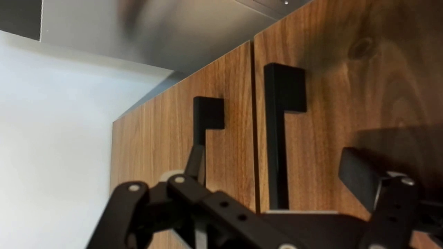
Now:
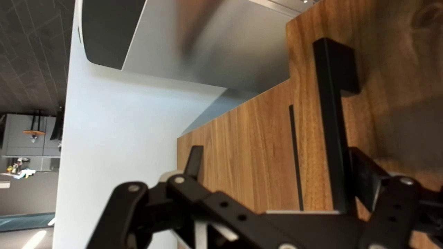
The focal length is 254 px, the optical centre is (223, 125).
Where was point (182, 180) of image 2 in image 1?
on the gripper
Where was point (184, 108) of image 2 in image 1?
[124, 89]
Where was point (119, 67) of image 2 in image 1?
[37, 38]
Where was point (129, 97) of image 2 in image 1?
[57, 73]
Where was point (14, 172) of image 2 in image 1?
out of view
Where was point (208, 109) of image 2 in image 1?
[152, 92]
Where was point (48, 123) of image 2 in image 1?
out of view
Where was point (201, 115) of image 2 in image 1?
[143, 98]
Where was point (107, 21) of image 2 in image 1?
out of view
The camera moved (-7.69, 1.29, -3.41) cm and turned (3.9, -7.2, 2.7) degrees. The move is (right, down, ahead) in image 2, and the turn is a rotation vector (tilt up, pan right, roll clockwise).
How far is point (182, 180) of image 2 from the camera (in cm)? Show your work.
In image 1: it moves with the camera, so can't triangulate
Estimated depth ≈ 11.5 cm
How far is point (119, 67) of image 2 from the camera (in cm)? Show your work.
In image 1: (37, 38)
Lens distortion: small
Corrected for the turn = (37, 38) rotated by (-3.9, 7.2, -2.7) degrees = (82, 70)
Parallax in x = 82 - 119 = -37 px
Pixels from centre = 82 - 223 = -141 px
Depth = (focal length × move right - pixels from centre × move ahead) / parallax = (254 × (-7.69) - (-141) × (-3.41)) / (-37) = (-1953.26 - 480.81) / (-37) = -2434.07 / (-37) = 65.8 cm
